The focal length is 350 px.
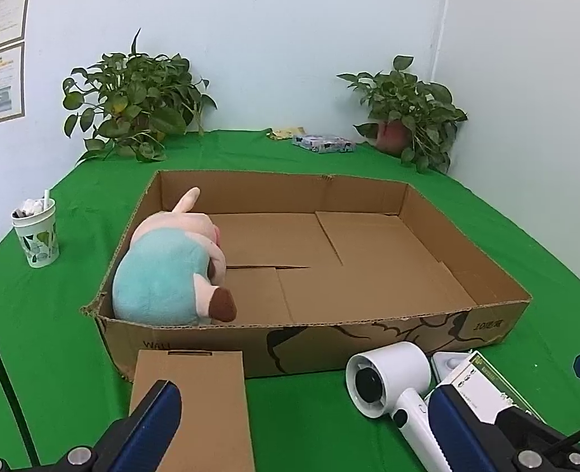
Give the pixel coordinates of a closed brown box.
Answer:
(195,461)

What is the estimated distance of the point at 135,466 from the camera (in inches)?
2.70

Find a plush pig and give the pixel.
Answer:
(167, 282)

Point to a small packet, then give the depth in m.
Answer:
(322, 142), 1.070 m

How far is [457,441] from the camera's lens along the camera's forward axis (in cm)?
7.9

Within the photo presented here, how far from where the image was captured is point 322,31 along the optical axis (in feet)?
3.694

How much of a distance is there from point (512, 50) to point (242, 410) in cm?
113.4

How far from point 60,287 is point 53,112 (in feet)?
3.781

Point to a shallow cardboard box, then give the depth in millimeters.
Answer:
[312, 344], 268 millimeters

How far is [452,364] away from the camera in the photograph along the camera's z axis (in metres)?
0.293

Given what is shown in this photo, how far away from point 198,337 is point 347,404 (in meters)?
0.139

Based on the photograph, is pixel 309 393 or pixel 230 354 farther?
pixel 309 393

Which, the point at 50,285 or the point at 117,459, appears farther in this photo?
the point at 50,285

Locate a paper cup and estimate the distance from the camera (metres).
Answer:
(37, 234), 0.363 metres

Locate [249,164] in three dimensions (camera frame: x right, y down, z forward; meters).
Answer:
(-0.105, -0.186, 0.876)

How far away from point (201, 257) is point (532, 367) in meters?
0.394

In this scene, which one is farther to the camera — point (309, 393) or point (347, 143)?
point (347, 143)

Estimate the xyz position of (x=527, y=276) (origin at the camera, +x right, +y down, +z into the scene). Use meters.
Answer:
(0.449, 0.061, 0.538)

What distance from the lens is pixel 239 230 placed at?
0.518m

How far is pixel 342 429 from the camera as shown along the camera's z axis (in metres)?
0.243

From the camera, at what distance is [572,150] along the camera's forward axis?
602 mm

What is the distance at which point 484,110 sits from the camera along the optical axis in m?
0.939
